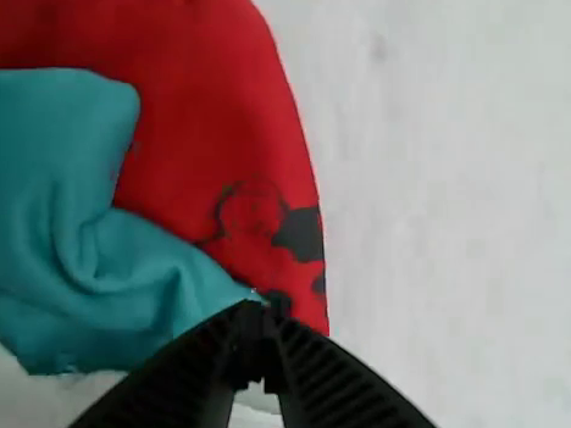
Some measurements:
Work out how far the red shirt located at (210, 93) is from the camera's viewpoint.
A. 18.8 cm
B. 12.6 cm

A. 18.8 cm

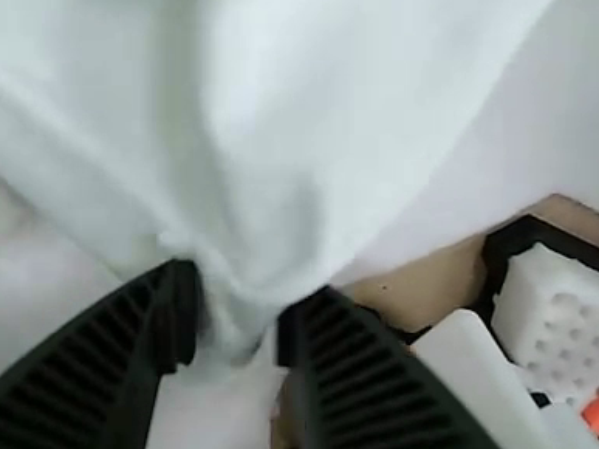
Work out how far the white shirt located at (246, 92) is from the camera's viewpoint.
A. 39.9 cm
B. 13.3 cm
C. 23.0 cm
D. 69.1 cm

B. 13.3 cm

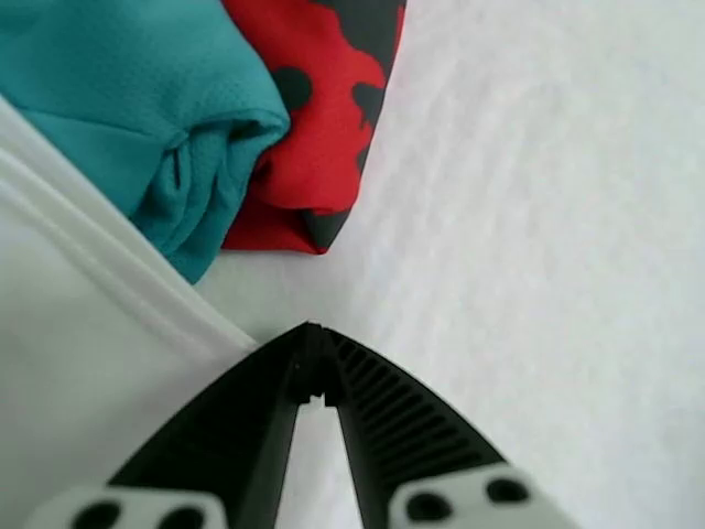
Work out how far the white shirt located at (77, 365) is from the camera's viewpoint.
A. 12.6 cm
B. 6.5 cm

A. 12.6 cm

